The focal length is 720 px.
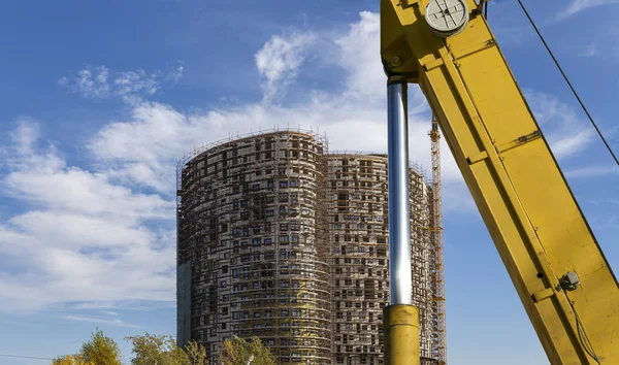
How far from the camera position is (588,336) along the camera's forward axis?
723 cm

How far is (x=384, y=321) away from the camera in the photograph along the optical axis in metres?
7.58

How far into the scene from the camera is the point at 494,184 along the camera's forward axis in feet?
25.0

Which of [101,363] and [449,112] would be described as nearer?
[449,112]

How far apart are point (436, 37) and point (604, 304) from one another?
3.39m

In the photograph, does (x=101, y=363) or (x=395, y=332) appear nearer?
(x=395, y=332)

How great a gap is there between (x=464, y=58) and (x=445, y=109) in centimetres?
67

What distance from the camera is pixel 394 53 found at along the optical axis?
8.61 metres

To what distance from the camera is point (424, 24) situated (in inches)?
321

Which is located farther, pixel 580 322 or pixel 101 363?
pixel 101 363

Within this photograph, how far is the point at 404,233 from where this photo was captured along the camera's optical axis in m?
7.75

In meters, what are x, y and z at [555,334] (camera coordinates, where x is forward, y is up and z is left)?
(7.23, -1.54, -2.49)

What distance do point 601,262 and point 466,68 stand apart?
8.30 feet

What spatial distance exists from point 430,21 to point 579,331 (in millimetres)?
3658

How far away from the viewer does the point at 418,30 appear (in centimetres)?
820

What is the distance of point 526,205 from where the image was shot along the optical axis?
7.55 metres

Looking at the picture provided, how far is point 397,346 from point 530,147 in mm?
2562

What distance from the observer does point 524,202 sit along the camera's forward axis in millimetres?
7551

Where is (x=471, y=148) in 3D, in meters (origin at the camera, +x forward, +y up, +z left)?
(7.75, 0.36, -1.76)

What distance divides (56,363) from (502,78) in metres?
67.2

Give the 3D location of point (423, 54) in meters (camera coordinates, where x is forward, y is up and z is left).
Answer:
(8.15, 1.46, -1.30)
